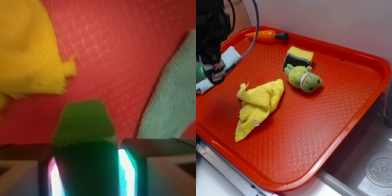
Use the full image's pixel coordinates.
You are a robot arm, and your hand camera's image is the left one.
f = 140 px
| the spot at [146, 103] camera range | 143 millimetres |
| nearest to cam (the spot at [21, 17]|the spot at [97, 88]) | the spot at [21, 17] |
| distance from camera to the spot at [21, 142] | 123 millimetres |
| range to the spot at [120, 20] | 118 millimetres |
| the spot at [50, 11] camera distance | 103 millimetres |
